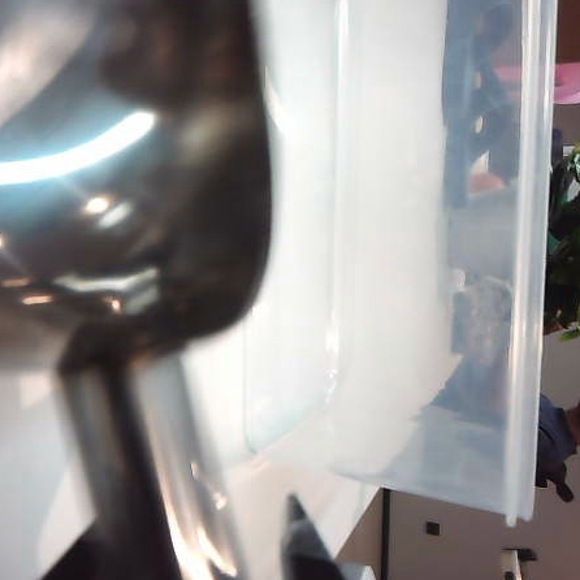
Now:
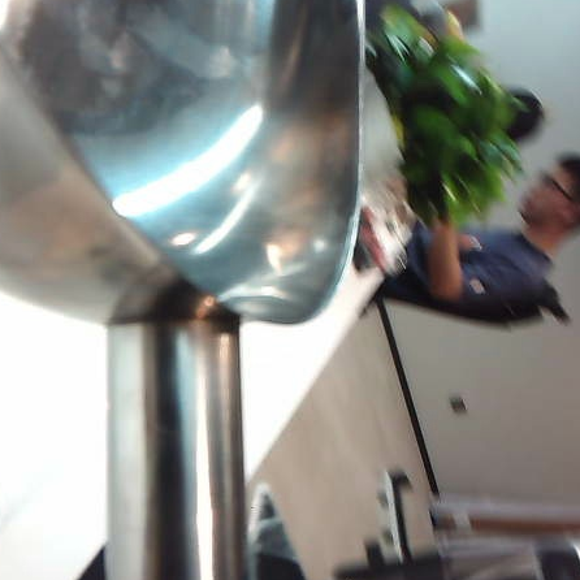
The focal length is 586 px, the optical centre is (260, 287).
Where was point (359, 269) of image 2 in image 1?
[452, 350]
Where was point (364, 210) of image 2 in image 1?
[470, 301]
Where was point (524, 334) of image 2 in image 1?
hidden
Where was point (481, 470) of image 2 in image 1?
out of view
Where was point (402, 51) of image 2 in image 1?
out of view
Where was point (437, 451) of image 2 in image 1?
[397, 575]
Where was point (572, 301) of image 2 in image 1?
[577, 470]
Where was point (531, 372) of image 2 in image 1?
[515, 527]
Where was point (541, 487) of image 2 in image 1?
out of view
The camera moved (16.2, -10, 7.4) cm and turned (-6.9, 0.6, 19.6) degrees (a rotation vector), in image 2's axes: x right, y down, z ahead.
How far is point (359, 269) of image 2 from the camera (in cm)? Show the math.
Same point in image 1: (452, 350)
Lens distortion: small
Corrected for the turn = (452, 350) rotated by (6.9, -0.6, -19.6) degrees = (444, 214)
Parallax in x = 444 - 359 = 85 px
Pixels from centre = 444 - 260 = 184 px
Depth = (focal length * move right - pixels from centre * move ahead) / parallax = (586 * 16.2 - 184 * 7.4) / 85 = (9493.2 - 1361.6) / 85 = 8131.6 / 85 = 95.7 cm
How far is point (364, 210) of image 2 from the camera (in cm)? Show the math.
Same point in image 1: (470, 301)
Lens distortion: small
Corrected for the turn = (470, 301) rotated by (6.9, -0.6, -19.6) degrees = (446, 161)
Parallax in x = 446 - 364 = 82 px
Pixels from centre = 446 - 260 = 186 px
Depth = (focal length * move right - pixels from centre * move ahead) / parallax = (586 * 16.2 - 186 * 7.4) / 82 = (9493.2 - 1376.4) / 82 = 8116.8 / 82 = 99.0 cm
